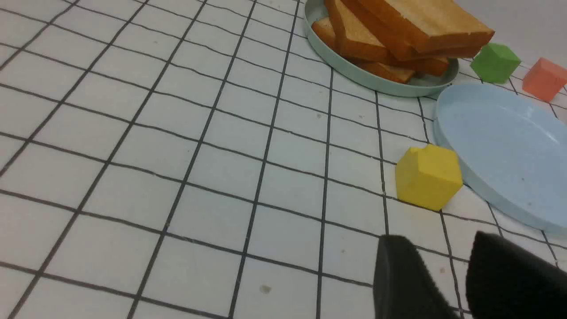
Depth comparison of point (321,244) and point (374,126): the farther is point (374,126).
Point (239,75) appears at a camera distance of 0.356 metres.
In this image, the depth of point (370,165) is roughly 0.323 metres.
The distance between the lens and point (84,272) is 0.203 metres.
